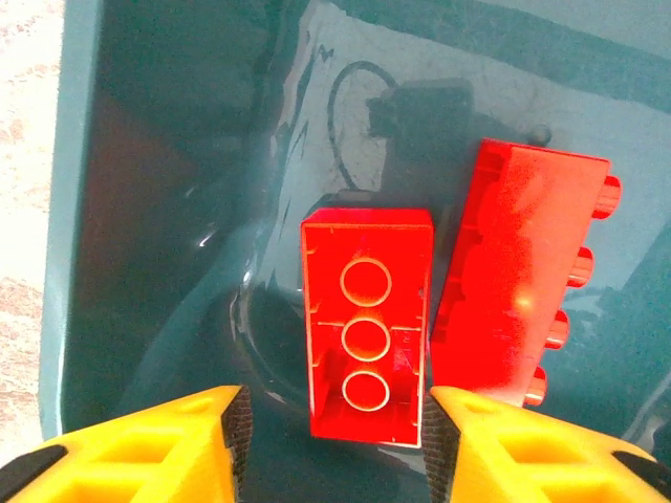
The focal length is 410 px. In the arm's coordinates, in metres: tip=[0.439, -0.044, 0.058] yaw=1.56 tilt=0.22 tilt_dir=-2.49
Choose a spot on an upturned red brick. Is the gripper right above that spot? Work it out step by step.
Upturned red brick: pixel (366, 324)
Spot straight below the gripper: (346, 359)
Error right in the image ~ 0.006 m
Error up in the image ~ 0.012 m
Image right, in the arm's axes = (cos(yaw), sin(yaw)) = (cos(1.56), sin(1.56)) = (0.011, 1.000)
Image up, in the arm's axes = (-sin(yaw), cos(yaw)) = (-1.000, 0.011)
Move = error right * image right + error up * image up = 0.006 * (0.011, 1.000) + 0.012 * (-1.000, 0.011) = (-0.012, 0.006) m
Target = tip + move = (0.439, -0.044) + (-0.012, 0.006) = (0.427, -0.038) m
Length of the move = sqrt((-0.012)**2 + 0.006**2) = 0.013 m
Lined up (within 0.02 m)? 0.013 < 0.02, so yes
